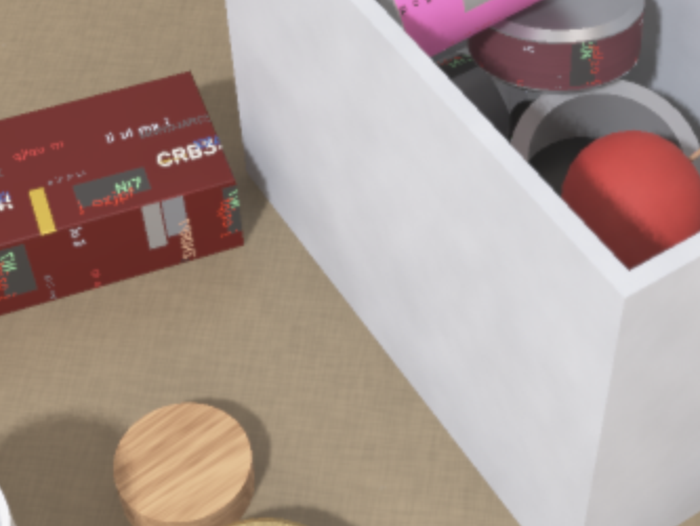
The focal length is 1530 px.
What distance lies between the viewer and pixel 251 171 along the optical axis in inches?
33.14

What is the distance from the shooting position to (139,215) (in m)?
0.77

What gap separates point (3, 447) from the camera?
74.6 cm

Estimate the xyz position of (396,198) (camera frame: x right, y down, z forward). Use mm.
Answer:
(20, -28, 664)

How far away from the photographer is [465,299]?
2.116 ft

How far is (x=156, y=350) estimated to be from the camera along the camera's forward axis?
77.8cm

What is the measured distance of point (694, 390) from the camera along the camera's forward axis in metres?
0.61

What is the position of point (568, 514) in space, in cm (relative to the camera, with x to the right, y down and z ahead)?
(9.3, 10.7, 65.0)

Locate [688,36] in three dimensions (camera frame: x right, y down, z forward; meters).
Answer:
(0.170, -0.113, 0.757)

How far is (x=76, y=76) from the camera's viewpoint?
0.90 meters

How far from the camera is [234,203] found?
788 mm

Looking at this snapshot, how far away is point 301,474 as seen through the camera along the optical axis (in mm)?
731
